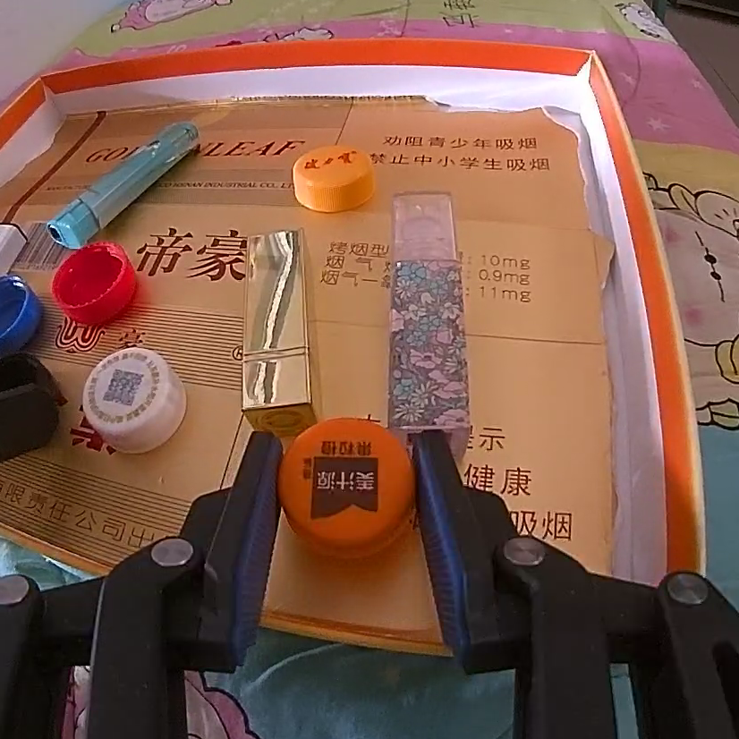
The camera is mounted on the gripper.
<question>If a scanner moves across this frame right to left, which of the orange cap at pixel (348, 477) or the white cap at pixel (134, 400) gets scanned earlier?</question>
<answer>the orange cap</answer>
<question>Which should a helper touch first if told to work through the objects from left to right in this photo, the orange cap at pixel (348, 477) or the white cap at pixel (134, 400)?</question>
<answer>the white cap</answer>
